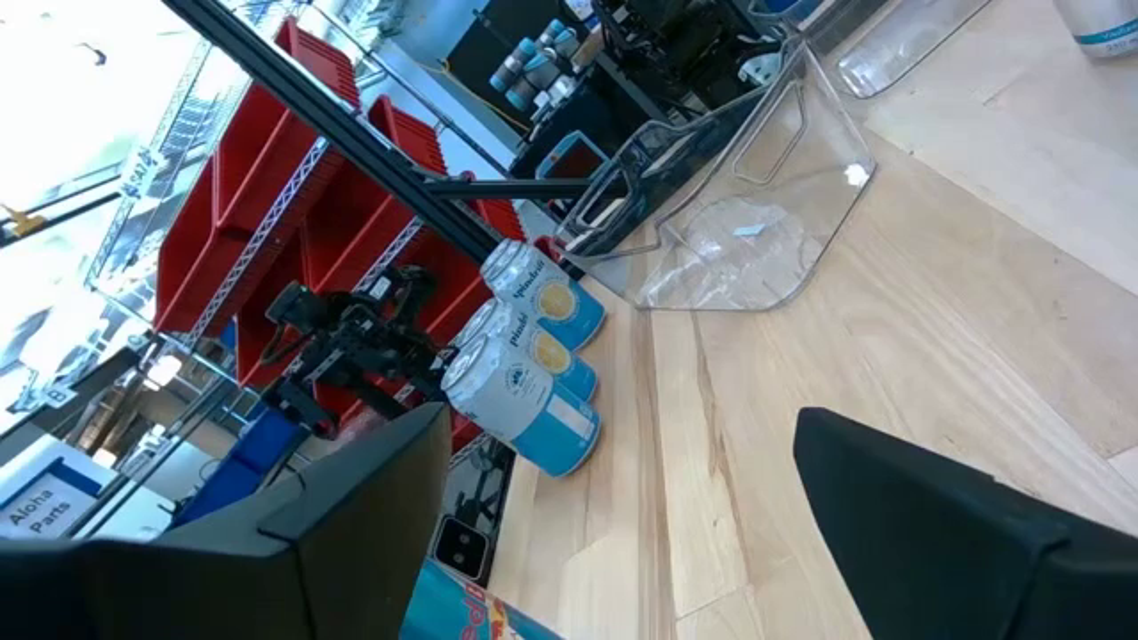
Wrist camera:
The silver-topped soda can at (504,392) has a width of 0.061 m.
The z-distance from the camera to the silver-topped soda can at (504,392) is 0.427 m.
The camera is separated from the blue tab can at (500,320) by 0.486 m.
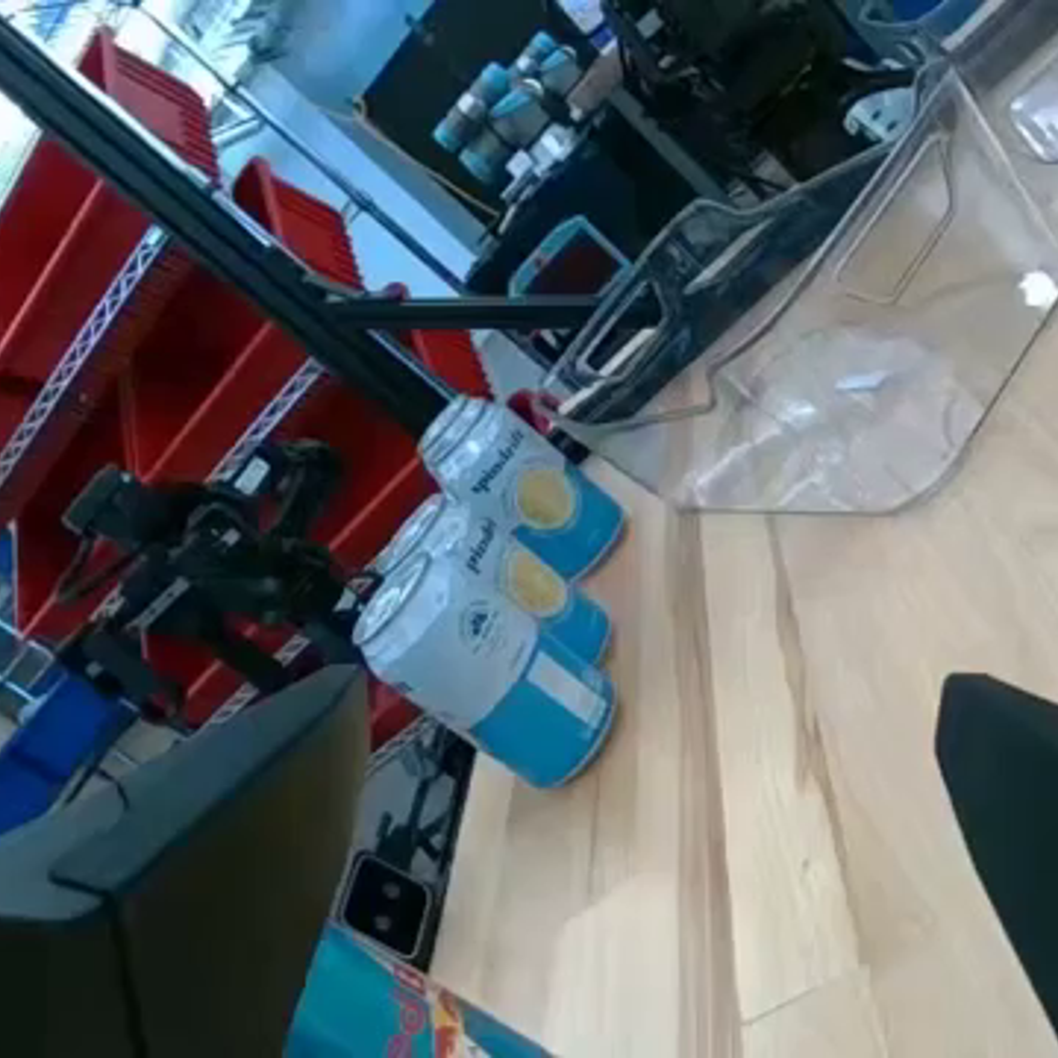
The z-distance from the camera to the silver-topped soda can at (462,650) is 0.428 m.
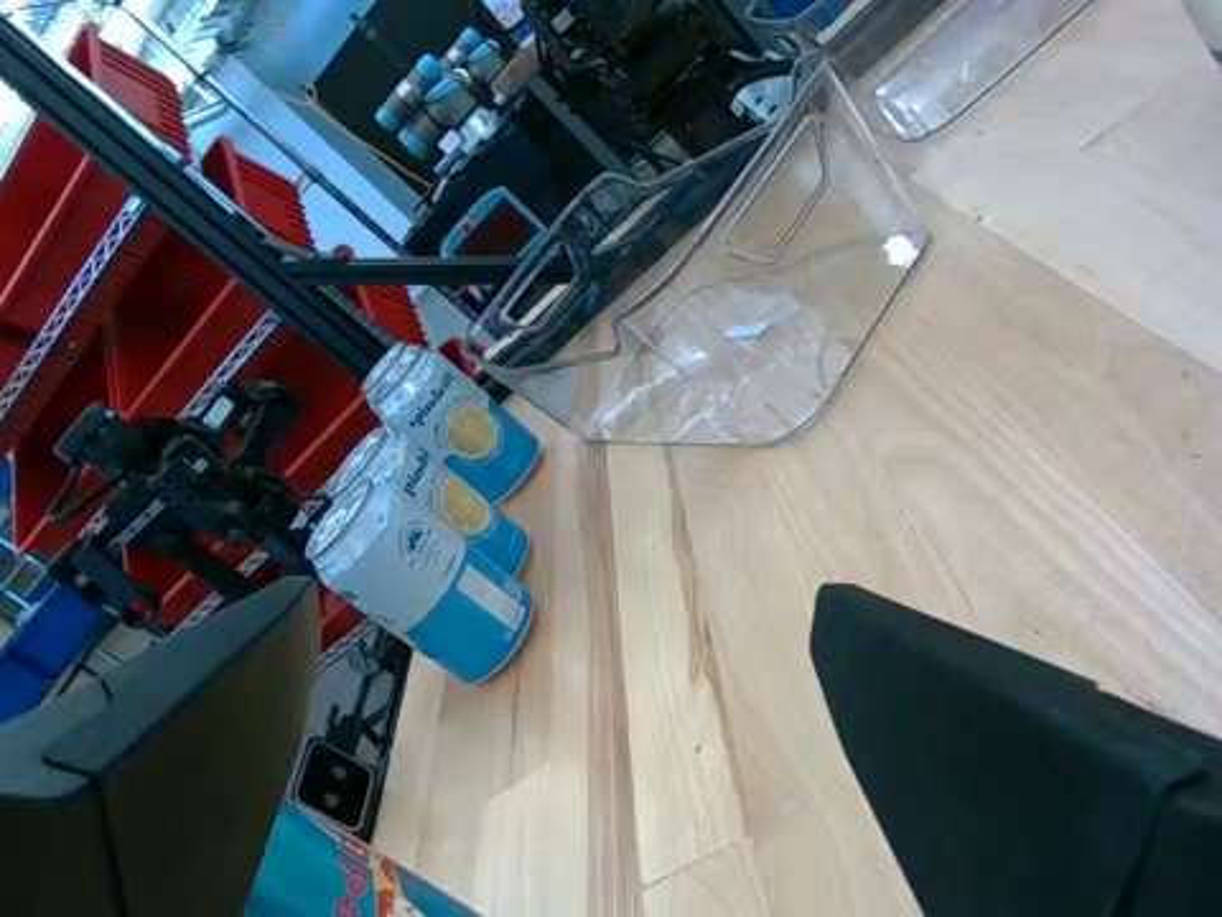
The z-distance from the camera to the blue tab can at (428,403) is 0.584 m.
